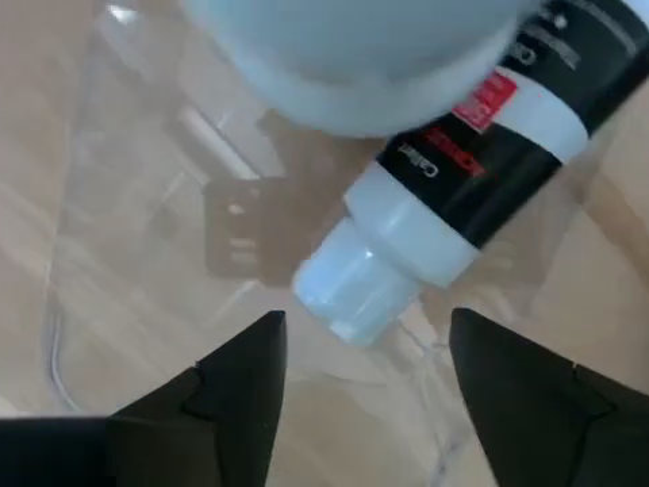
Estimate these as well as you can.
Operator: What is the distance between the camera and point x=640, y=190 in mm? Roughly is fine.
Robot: 118
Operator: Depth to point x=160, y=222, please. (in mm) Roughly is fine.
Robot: 128
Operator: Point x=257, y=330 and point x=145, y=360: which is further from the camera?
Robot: point x=145, y=360
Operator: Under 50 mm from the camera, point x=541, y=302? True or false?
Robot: False.
